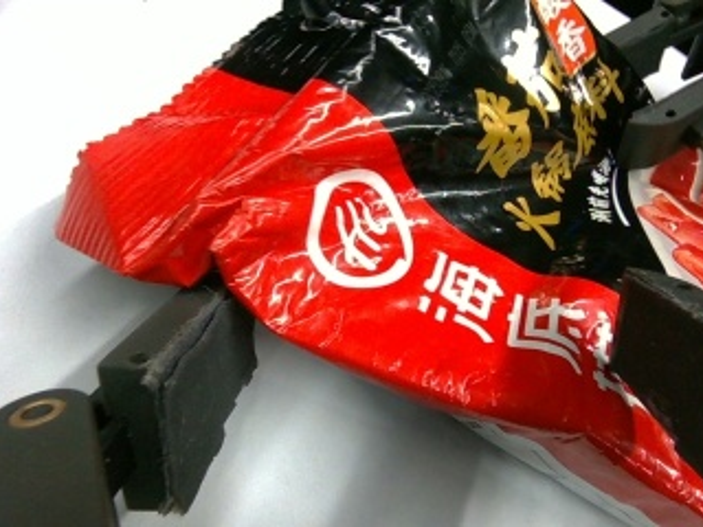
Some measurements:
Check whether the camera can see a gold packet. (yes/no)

No.

